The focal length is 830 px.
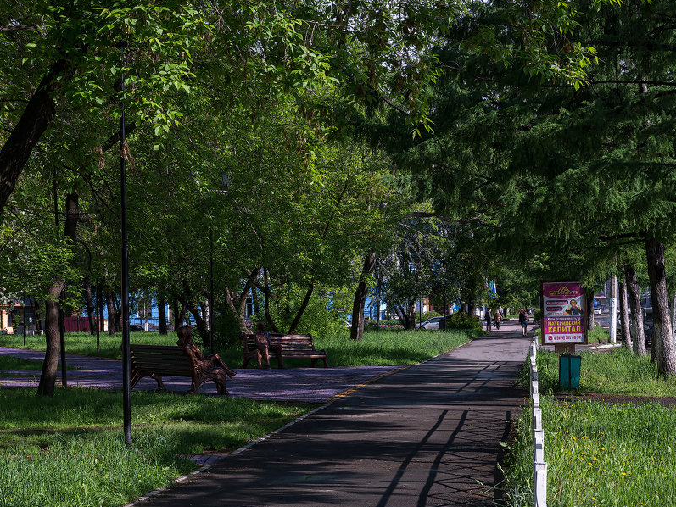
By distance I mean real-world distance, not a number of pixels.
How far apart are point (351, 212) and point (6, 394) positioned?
49.2 feet

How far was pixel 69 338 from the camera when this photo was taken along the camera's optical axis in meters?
56.4

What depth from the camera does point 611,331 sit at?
42598mm

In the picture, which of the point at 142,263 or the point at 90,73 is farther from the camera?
the point at 142,263

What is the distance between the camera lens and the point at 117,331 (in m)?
71.0

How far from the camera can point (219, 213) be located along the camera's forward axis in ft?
77.3

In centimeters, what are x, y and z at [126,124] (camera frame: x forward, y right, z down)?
(1318, -336, -205)

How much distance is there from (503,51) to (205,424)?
7.14 meters

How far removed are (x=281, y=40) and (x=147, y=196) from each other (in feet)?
35.1

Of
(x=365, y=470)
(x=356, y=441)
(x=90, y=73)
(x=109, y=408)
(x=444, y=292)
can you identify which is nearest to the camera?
(x=90, y=73)

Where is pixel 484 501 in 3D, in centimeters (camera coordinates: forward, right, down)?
(792, 141, 239)

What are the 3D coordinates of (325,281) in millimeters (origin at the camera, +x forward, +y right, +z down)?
(28358, -438, 950)

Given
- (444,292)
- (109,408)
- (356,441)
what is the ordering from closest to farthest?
(356,441) < (109,408) < (444,292)

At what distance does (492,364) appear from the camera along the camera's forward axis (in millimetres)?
28009

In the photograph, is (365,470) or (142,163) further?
(142,163)

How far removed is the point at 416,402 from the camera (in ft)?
54.4

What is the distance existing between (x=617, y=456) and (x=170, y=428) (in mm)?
6497

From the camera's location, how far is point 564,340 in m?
17.8

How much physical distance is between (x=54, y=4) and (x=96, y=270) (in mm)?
17922

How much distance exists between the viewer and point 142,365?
19453mm

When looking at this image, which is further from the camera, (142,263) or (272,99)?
(142,263)

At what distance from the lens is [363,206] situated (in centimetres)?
3023

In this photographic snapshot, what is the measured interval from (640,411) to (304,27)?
7.44 m
